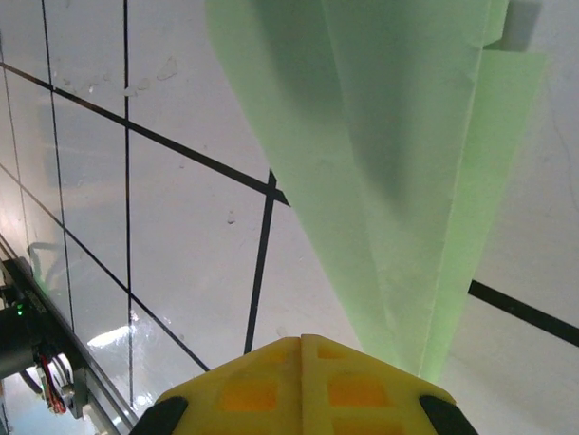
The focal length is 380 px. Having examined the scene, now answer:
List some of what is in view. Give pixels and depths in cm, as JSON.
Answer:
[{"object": "paper", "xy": [406, 177], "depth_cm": 9.1}]

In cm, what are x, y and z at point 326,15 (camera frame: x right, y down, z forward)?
(0.9, -5.2, 9.7)

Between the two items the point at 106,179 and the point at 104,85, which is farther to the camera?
the point at 106,179

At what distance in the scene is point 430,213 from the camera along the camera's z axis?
0.295 ft

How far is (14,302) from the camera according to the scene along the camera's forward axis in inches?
14.55

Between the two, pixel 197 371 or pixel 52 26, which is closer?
pixel 197 371

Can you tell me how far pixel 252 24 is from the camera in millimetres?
117

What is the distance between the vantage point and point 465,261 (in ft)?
0.287

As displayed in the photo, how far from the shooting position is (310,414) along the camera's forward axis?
0.058 metres

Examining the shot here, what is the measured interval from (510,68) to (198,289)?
142mm

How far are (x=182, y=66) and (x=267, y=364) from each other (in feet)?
0.387

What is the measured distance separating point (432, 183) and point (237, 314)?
0.321 feet

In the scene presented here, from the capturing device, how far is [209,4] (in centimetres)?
12.8

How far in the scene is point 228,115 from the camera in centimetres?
13.3

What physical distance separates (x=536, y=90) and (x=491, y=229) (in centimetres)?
2.9

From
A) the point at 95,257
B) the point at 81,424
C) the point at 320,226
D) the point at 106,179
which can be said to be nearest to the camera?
the point at 320,226

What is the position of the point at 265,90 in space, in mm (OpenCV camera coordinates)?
(-8, -40, 119)

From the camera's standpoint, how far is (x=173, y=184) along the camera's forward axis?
16.6 cm
